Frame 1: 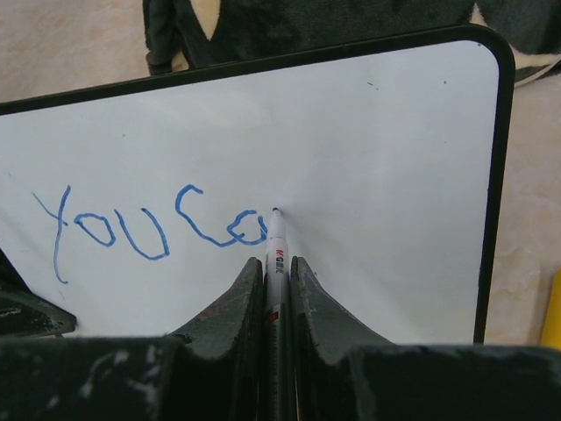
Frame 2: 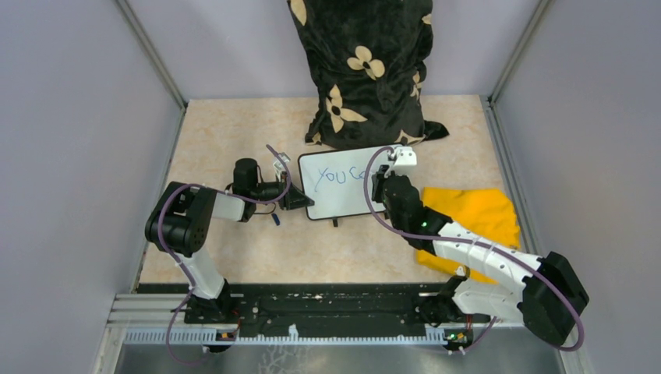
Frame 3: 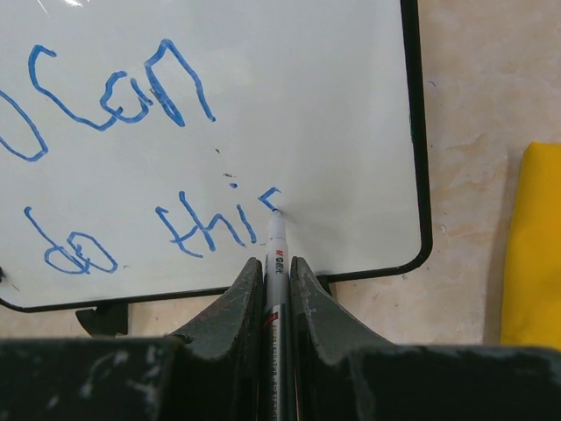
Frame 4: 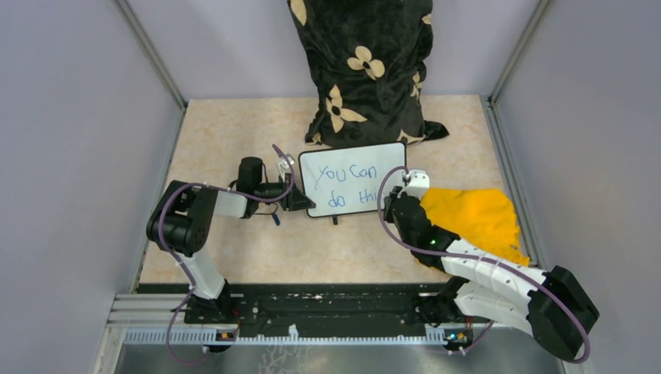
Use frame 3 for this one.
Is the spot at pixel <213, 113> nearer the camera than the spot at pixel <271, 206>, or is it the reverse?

the spot at pixel <213, 113>

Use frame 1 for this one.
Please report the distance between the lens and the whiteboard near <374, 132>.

16.4 cm

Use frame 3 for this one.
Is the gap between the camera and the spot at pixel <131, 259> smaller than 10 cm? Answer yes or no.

no

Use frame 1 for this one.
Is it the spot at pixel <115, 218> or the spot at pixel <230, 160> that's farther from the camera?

the spot at pixel <115, 218>

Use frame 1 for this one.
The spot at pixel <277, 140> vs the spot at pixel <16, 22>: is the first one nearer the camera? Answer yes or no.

yes

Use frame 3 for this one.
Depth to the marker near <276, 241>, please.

14.7 cm

